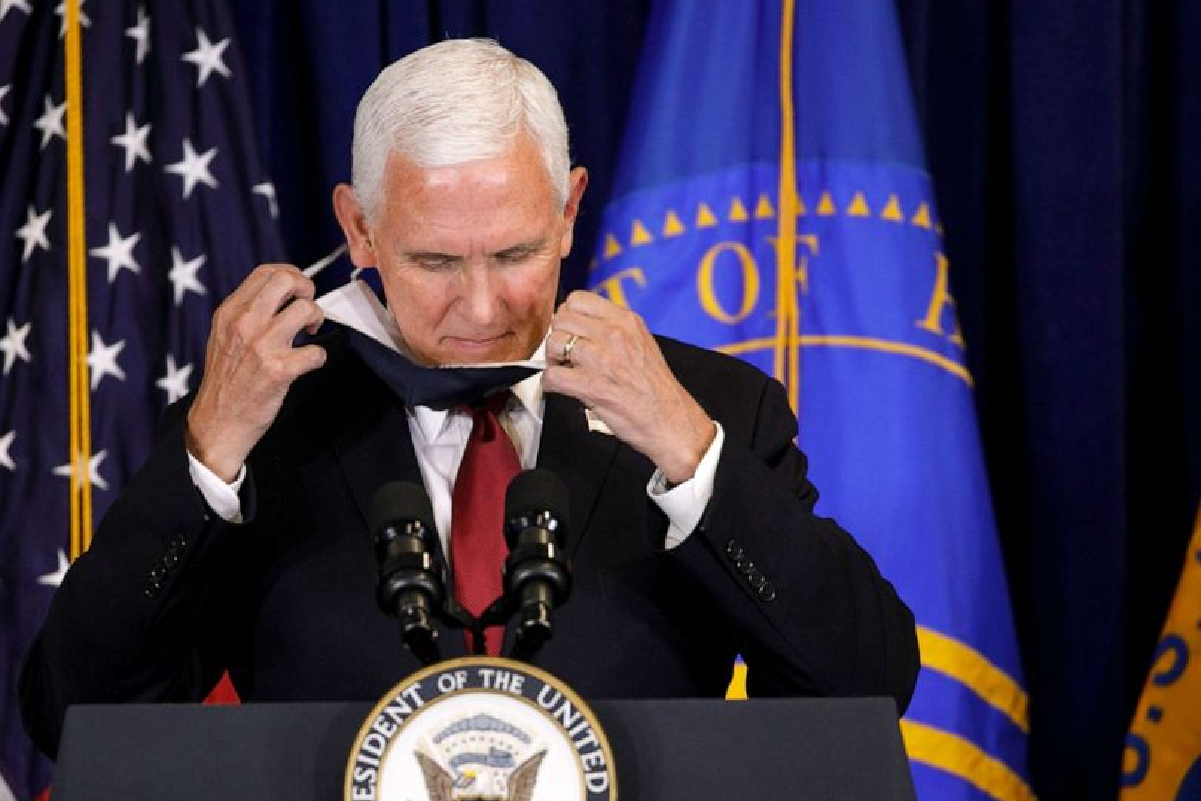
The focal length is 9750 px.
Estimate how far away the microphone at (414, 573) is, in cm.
1162.6
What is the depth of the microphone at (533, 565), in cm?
1163.8
